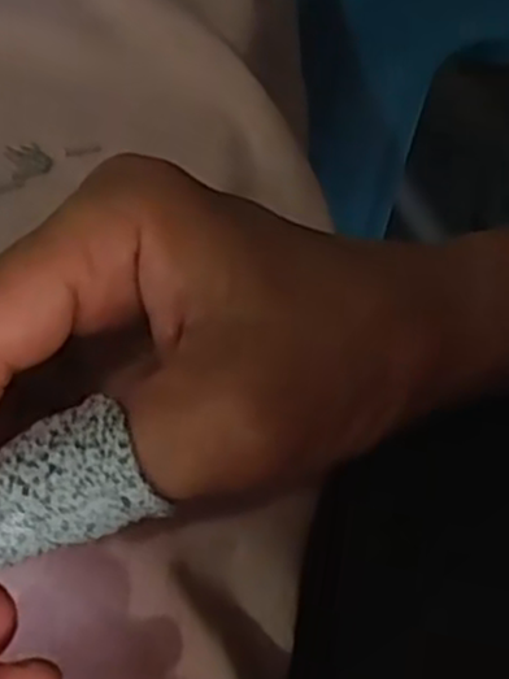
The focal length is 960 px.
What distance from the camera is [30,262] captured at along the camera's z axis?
192mm

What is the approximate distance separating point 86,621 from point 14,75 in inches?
7.34

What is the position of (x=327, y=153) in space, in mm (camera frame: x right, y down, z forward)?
(39, -99, 503)

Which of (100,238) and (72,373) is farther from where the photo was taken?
(72,373)

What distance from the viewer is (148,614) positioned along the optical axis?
23.6 cm

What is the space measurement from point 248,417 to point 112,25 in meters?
0.20

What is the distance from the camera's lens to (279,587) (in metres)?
0.27

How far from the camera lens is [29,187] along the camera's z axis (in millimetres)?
305

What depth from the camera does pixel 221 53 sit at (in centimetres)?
32.5

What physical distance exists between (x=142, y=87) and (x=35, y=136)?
0.130 ft

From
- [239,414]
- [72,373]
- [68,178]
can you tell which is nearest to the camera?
[239,414]

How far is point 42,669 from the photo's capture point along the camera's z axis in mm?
190

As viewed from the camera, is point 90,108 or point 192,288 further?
point 90,108

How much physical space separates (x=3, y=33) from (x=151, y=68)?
0.06 metres

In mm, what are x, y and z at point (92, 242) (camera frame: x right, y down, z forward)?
(-33, -20, 192)

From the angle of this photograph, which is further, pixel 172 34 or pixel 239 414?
pixel 172 34

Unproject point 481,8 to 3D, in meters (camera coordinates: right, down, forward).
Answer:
(0.109, -0.159, 0.450)

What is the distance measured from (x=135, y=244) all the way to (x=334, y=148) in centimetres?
32.5

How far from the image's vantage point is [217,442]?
18.3 cm

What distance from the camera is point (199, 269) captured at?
19.5cm

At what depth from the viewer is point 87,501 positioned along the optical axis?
181 millimetres

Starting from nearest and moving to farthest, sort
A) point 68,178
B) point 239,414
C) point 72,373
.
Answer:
point 239,414 → point 72,373 → point 68,178

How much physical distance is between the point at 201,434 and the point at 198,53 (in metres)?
0.18
